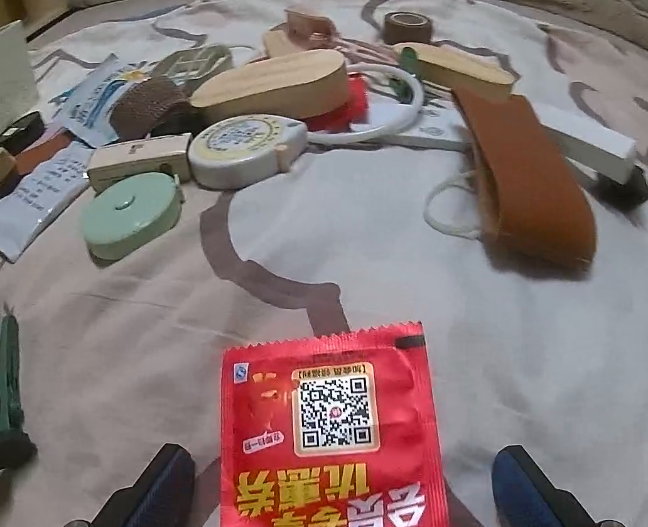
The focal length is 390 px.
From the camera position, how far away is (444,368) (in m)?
0.11

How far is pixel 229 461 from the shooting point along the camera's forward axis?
0.10 m

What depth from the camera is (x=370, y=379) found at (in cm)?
10.5

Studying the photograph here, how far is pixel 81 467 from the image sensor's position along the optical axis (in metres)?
0.10

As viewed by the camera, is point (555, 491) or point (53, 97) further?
point (53, 97)

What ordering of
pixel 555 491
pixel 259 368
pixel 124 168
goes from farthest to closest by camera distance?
1. pixel 124 168
2. pixel 259 368
3. pixel 555 491

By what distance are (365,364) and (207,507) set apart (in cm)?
6.3

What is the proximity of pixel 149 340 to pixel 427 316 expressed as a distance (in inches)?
3.77

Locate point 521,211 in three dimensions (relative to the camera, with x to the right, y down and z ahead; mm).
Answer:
(72, -22, 130)

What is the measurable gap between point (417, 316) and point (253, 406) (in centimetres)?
5.8

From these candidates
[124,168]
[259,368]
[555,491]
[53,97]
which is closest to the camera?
[555,491]

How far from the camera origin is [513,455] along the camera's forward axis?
0.281 feet

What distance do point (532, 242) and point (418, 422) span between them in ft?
0.27

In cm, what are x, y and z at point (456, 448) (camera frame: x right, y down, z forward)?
(3.8, 5.1, 9.6)

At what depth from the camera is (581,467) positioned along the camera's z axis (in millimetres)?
87

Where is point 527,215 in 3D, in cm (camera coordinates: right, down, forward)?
(7.4, -2.0, 12.9)

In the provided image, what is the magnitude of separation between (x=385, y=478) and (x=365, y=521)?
12 millimetres

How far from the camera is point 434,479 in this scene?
87 mm

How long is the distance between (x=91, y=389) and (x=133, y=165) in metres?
0.11

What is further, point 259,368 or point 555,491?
point 259,368

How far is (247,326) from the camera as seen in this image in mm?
128

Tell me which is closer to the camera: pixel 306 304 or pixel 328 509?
pixel 328 509

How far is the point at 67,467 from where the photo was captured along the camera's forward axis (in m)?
0.10
